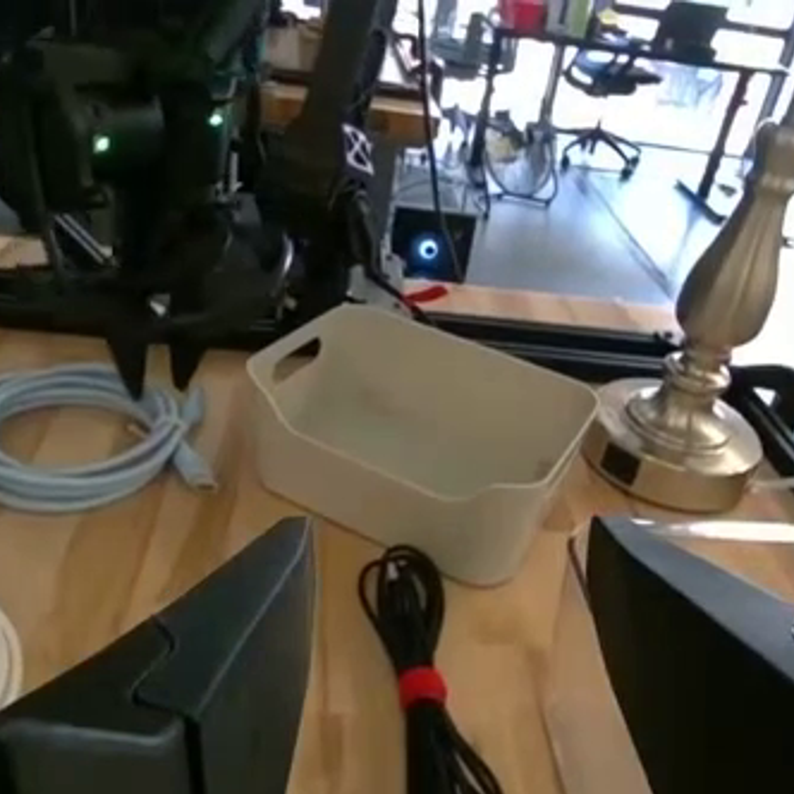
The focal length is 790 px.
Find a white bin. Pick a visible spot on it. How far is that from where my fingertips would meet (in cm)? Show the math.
Where the fingertips would meet: at (475, 559), depth ≈ 10.9 cm
White bin: at (417, 429), depth ≈ 56.1 cm
Forward = object depth − fingertip depth = 56.1 − 10.9 = 45.2 cm
Right of the fingertips ≈ 0.3 cm
Down from the fingertips ≈ -1.6 cm
Total distance = √(forward² + right² + down²) = √(45.2² + 0.3² + (-1.6)²) = 45.2 cm
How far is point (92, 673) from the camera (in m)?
0.064
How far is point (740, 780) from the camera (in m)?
0.071
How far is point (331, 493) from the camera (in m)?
0.469
